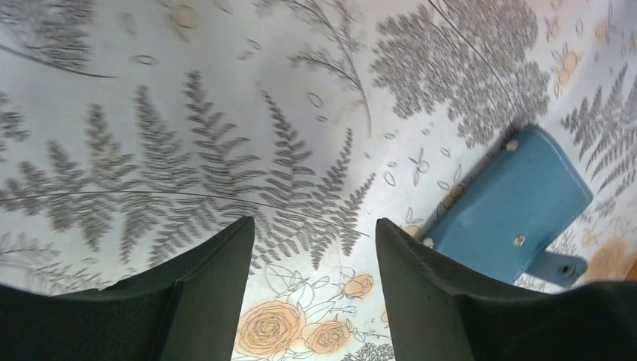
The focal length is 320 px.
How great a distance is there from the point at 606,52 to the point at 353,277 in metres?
0.200

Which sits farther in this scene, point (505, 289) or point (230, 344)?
point (230, 344)

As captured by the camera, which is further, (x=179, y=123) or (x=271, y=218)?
(x=271, y=218)

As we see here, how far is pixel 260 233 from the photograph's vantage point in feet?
0.521

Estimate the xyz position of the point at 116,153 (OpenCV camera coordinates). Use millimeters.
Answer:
(-80, -12, 125)

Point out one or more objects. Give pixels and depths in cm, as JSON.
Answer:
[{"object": "card holder", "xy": [511, 210], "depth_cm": 18.4}]

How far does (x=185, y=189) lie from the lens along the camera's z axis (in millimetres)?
139

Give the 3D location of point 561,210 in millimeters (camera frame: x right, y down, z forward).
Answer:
(149, 16, 197)

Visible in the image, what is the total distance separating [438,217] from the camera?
7.62 inches

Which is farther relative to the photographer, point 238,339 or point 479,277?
point 238,339

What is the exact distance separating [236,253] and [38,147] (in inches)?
3.22

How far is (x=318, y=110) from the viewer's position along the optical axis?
0.145 metres

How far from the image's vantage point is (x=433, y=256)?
97 mm

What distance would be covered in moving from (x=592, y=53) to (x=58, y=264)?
0.294m

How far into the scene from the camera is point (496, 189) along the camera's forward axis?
0.176 meters

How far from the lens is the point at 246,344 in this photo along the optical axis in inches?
7.18

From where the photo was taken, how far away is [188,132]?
131 mm

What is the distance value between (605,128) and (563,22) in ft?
0.291
